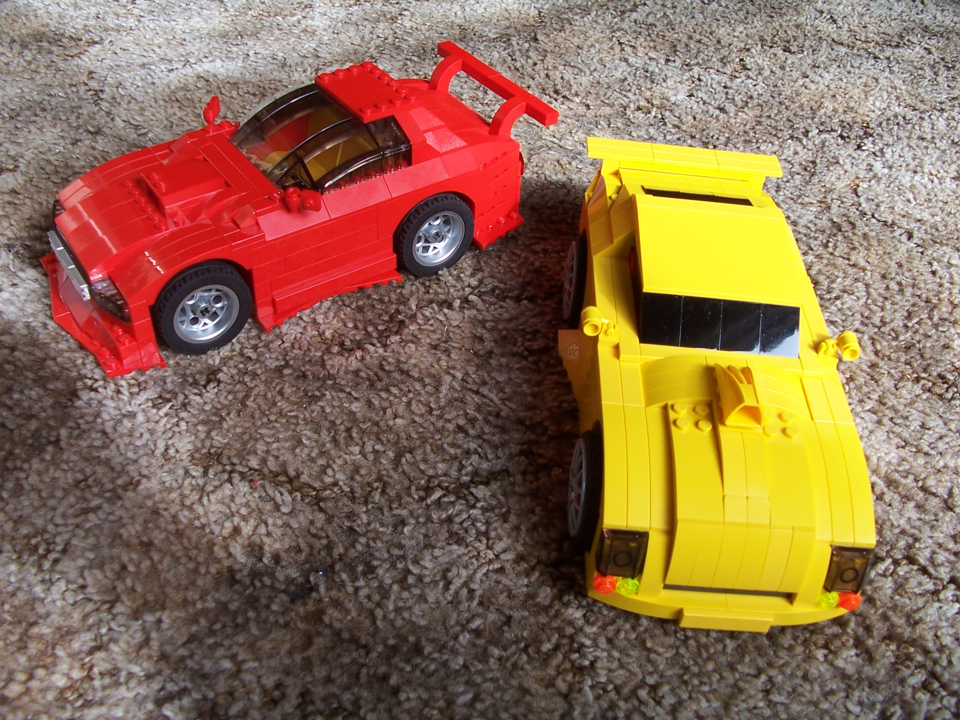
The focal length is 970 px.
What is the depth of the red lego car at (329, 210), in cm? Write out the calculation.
Edge pixels: (50, 285), (556, 112)
Actual size ≈ 26.0 cm
Size in pixels = sqrt((556 - 50)^2 + (285 - 112)^2) = 535 px
Distance = focal length * actual size / size in pixels = 970 * 26.0 / 535 = 47.1 cm
